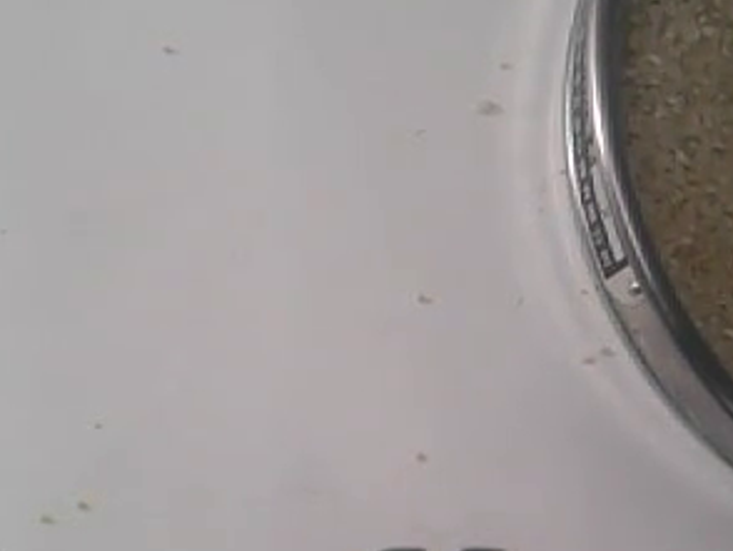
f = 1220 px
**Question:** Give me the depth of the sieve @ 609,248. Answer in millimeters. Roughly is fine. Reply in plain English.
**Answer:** 245 millimetres, roughly.

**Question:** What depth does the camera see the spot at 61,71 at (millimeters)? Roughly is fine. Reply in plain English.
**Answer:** It's about 272 millimetres away.

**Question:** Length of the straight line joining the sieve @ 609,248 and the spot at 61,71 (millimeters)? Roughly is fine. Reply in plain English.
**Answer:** Just about 124 millimetres.

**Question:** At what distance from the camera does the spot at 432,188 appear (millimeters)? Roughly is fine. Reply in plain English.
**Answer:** Somewhere near 274 millimetres.

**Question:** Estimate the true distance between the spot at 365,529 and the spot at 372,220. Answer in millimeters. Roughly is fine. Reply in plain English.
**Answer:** Somewhere around 67 millimetres.

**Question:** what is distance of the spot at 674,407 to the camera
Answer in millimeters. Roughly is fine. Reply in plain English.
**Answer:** Looks like 268 millimetres.

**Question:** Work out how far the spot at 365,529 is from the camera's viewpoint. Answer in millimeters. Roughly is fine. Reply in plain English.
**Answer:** Around 255 millimetres.

